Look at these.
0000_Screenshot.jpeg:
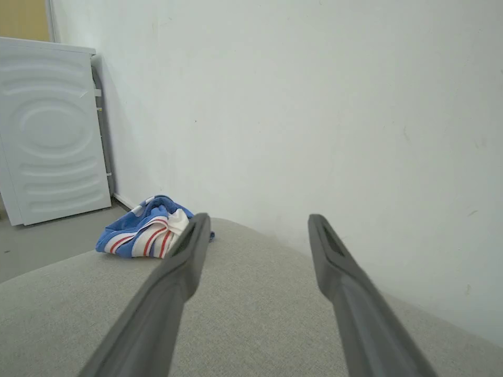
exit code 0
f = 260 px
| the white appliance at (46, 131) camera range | 132.0 cm |
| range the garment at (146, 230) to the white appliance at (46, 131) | 129.4 cm |
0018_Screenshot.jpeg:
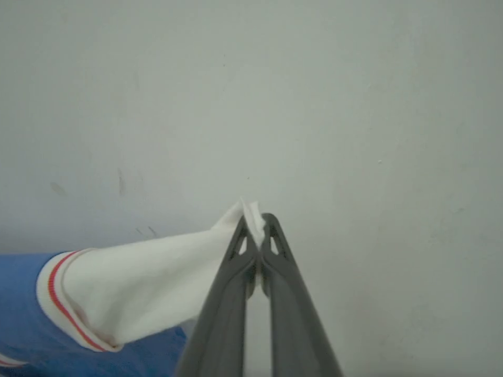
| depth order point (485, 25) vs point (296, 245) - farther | Point (296, 245) |
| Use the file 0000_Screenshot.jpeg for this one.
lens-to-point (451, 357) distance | 27.6 cm |
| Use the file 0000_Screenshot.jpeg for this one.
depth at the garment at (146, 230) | 43.4 cm |
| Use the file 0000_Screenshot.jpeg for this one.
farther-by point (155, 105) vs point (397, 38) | 65.6 cm |
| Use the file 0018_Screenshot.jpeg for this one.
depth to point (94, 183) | 22.9 cm |
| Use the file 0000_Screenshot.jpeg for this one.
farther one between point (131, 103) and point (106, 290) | Point (131, 103) |
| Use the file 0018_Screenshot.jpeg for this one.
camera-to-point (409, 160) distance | 20.7 cm |
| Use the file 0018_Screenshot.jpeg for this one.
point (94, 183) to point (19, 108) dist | 7.9 cm |
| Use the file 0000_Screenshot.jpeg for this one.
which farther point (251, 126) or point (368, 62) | Point (251, 126) |
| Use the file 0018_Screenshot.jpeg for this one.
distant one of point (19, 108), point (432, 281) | Point (432, 281) |
